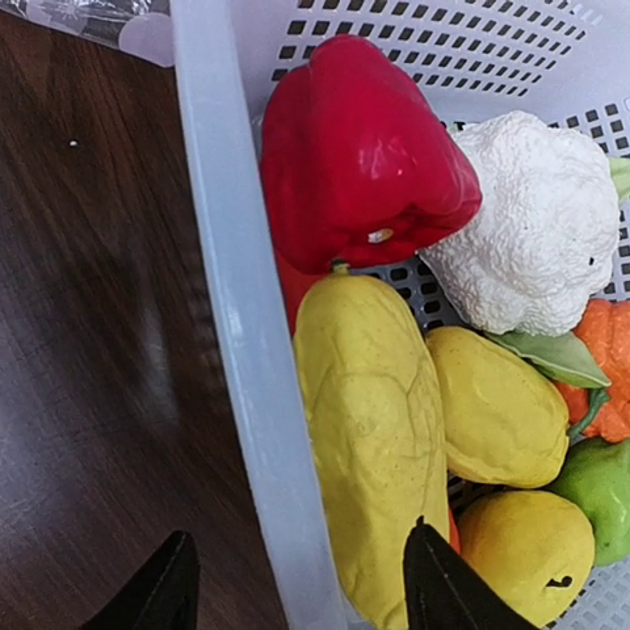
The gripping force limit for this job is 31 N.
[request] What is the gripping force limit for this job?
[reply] 31 N
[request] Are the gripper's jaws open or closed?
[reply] Open
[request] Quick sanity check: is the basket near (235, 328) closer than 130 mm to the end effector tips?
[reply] Yes
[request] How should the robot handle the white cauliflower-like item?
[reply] Grip it gently around its bumpy white body and lift it straight up, clear of the items around it.
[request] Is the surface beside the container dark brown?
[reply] Yes, the surface next to it is dark brown.
